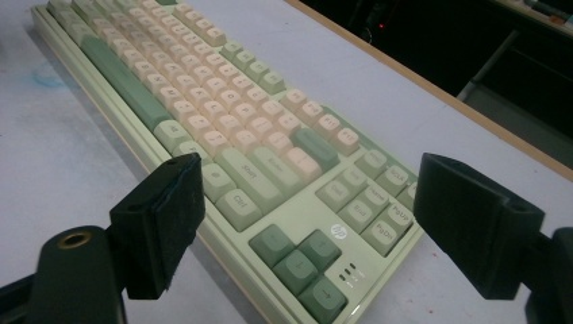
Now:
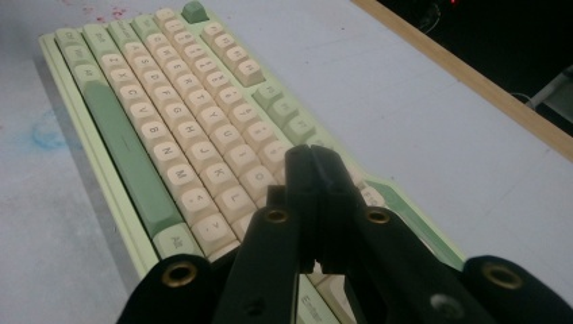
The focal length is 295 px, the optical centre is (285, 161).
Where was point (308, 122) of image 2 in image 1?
[264, 65]
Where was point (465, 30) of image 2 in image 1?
[394, 49]
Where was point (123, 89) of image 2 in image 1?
[116, 41]
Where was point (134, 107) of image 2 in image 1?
[126, 52]
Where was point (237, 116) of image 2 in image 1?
[209, 61]
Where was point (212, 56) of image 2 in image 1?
[184, 26]
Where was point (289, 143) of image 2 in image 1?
[250, 79]
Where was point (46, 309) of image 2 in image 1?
[71, 182]
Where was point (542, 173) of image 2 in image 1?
[441, 118]
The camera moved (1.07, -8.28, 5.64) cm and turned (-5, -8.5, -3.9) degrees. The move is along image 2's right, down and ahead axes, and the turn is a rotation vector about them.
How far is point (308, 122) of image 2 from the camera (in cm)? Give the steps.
Match in image 1: (264, 65)
Lens distortion: small
Without the rotation = (264, 65) rotated by (5, 8.5, 3.9) degrees = (316, 36)
Shift in y = 36 − 122 = -86 px
Pixels from centre = 36 − 161 = -125 px
Depth = (focal length × move down − pixels from centre × move ahead) ÷ shift = (295 × (-8.28) − (-125) × 5.64) ÷ (-86) = (-2442.6 − (-705)) ÷ (-86) = -1737.6 ÷ (-86) = 20.2 cm
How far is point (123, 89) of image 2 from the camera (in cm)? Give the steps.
Match in image 1: (116, 41)
Lens distortion: small
Without the rotation = (116, 41) rotated by (5, 8.5, 3.9) degrees = (173, 10)
Shift in y = 10 − 89 = -79 px
Pixels from centre = 10 − 161 = -151 px
Depth = (focal length × move down − pixels from centre × move ahead) ÷ shift = (295 × (-8.28) − (-151) × 5.64) ÷ (-79) = (-2442.6 − (-851.64)) ÷ (-79) = -1590.96 ÷ (-79) = 20.1 cm
